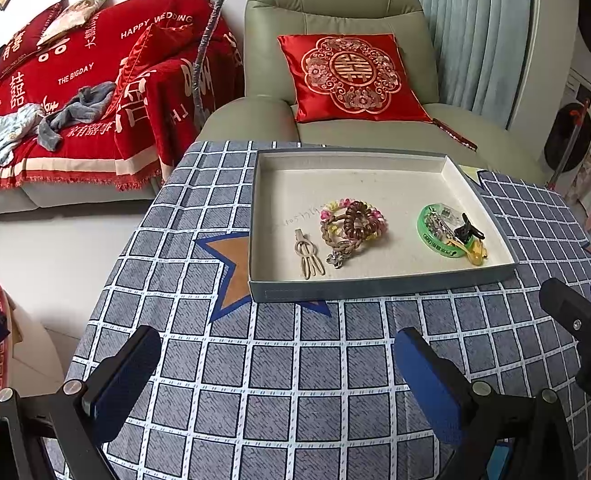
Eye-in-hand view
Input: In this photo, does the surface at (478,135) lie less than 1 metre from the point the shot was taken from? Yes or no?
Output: yes
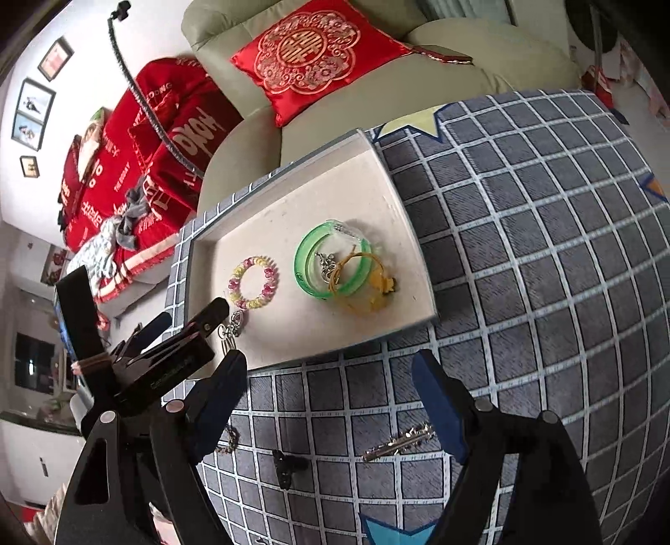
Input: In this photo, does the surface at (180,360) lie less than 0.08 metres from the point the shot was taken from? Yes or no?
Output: no
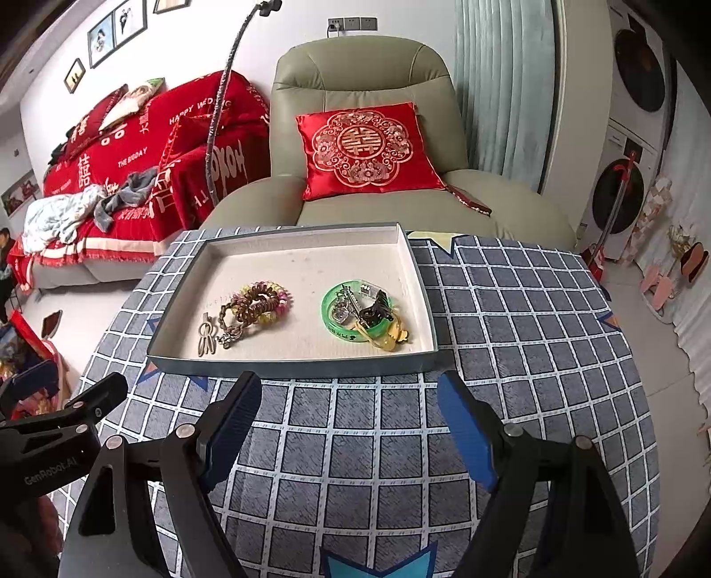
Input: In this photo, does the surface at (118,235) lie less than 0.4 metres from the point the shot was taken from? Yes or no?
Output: no
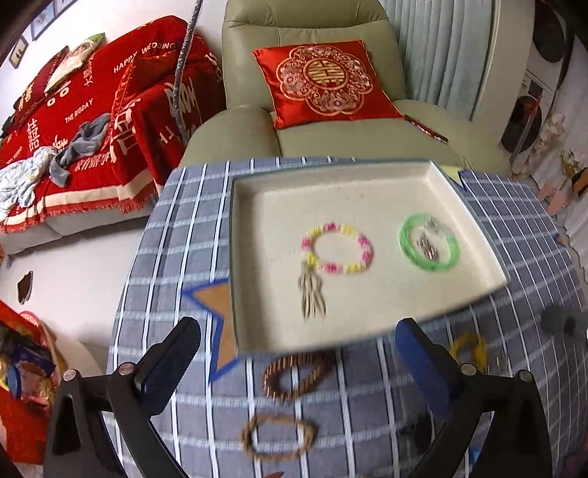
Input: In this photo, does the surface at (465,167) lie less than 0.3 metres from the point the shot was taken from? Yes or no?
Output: no
